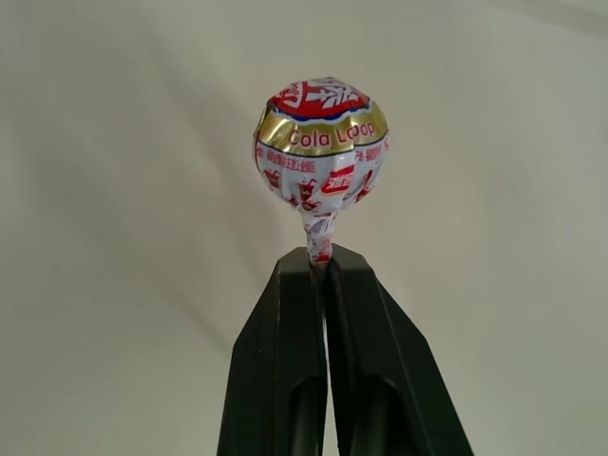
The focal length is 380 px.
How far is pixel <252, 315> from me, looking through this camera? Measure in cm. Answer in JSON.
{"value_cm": 7.0}
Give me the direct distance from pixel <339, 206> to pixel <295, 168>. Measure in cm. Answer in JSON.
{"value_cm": 1.3}
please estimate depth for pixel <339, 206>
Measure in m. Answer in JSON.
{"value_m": 0.079}
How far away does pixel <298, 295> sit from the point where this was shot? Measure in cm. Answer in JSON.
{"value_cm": 7.3}
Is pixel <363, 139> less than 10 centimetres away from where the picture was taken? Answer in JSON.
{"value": true}
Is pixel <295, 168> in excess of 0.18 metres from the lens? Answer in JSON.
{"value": false}
